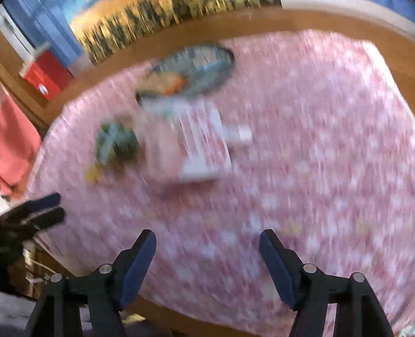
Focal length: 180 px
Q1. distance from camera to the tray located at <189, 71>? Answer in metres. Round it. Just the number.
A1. 0.29

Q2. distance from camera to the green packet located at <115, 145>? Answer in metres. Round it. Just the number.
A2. 0.20

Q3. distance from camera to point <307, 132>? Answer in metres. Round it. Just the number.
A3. 0.15

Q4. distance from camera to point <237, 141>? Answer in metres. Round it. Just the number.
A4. 0.18

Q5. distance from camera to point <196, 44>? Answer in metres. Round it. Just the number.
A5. 0.30

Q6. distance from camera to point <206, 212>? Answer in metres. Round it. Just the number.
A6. 0.15

